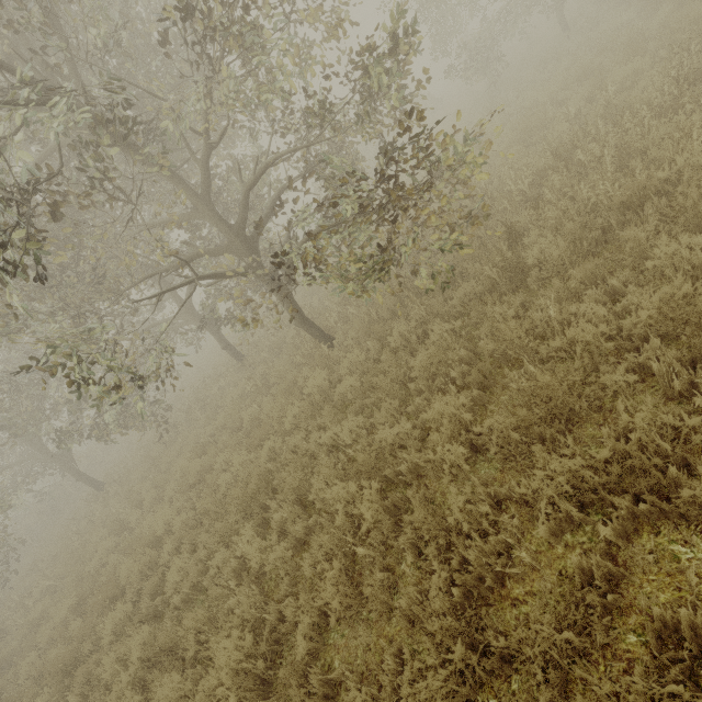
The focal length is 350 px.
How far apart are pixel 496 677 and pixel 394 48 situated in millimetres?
7803

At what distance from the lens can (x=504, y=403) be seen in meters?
4.41

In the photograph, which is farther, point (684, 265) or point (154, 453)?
point (154, 453)

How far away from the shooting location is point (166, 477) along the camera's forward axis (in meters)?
10.7

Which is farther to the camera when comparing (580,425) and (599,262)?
(599,262)

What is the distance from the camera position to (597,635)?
238cm

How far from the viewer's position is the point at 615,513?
271 centimetres

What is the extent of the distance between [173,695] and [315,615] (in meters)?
2.21

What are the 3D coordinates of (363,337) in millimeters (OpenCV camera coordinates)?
(293, -318, 8141)

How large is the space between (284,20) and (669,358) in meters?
6.27

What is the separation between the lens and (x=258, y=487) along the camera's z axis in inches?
258

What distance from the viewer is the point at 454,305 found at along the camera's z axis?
6367 mm

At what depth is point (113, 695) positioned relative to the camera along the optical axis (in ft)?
16.2

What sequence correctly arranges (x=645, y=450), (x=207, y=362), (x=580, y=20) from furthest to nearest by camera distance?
(x=207, y=362) → (x=580, y=20) → (x=645, y=450)

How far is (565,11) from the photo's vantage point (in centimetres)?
1709

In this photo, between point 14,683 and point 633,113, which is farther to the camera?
point 14,683

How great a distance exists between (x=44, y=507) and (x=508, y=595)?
2755 cm

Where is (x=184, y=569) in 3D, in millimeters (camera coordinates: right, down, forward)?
(-3061, 4030, 6465)

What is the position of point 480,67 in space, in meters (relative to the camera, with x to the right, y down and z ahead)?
(5.89, -12.85, 15.91)

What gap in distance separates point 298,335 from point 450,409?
24.2 feet

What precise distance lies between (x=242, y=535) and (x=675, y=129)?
8.67 m

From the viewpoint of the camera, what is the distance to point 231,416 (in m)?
10.6

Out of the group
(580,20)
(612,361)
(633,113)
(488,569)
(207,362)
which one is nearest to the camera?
(488,569)
